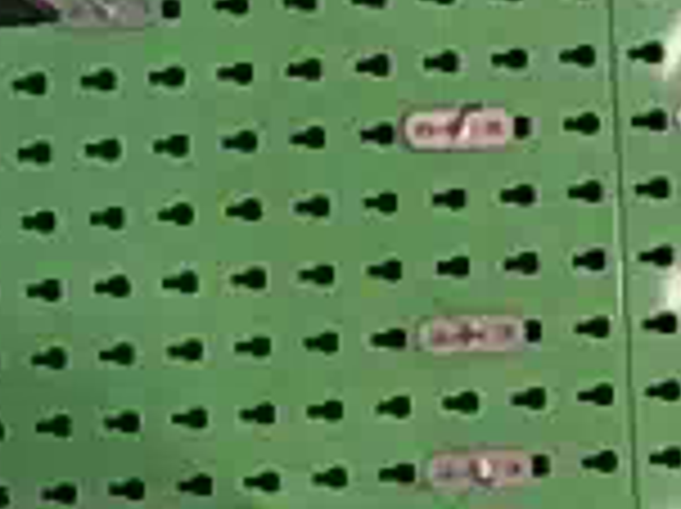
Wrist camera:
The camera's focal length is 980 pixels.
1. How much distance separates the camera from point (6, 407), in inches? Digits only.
30.0
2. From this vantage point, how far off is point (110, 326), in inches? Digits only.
29.7
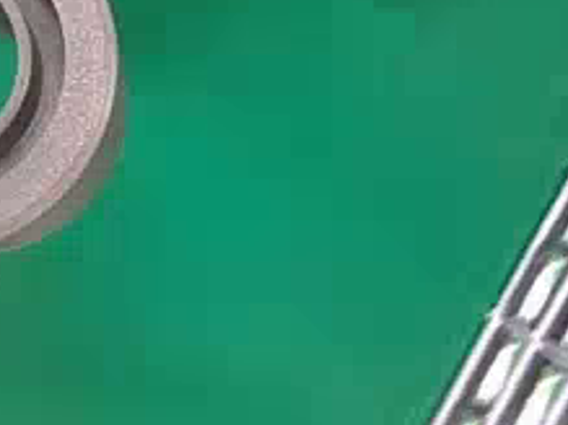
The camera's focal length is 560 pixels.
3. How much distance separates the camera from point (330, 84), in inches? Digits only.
15.5
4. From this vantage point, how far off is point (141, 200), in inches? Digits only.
13.9
